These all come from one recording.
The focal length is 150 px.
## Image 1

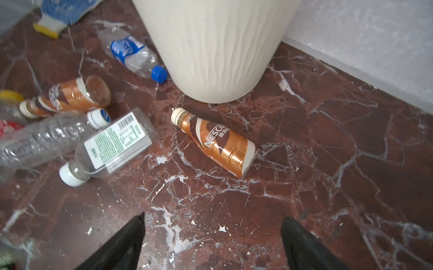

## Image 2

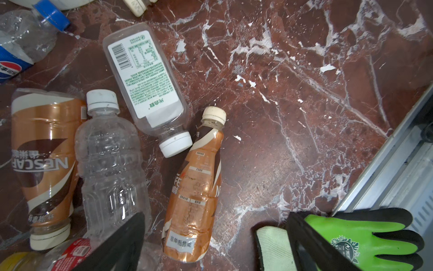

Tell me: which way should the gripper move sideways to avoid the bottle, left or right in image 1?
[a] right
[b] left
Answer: [a] right
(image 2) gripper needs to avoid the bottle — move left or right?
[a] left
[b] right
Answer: [b] right
